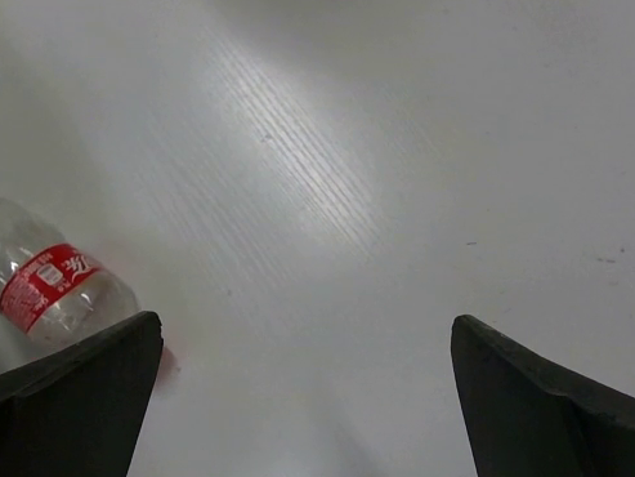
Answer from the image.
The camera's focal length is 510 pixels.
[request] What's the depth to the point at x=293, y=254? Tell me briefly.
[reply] The point at x=293, y=254 is at a depth of 33.3cm.
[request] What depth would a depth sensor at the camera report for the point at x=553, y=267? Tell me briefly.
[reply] The point at x=553, y=267 has a depth from the camera of 30.6cm.
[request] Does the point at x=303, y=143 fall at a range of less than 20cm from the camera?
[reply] No
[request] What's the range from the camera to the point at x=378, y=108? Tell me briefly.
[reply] The point at x=378, y=108 lies at roughly 33.9cm from the camera.
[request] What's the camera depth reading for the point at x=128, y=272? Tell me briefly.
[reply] Looking through the camera, the point at x=128, y=272 is about 35.1cm away.
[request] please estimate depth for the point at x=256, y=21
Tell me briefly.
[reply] From the lens, the point at x=256, y=21 is about 36.2cm away.
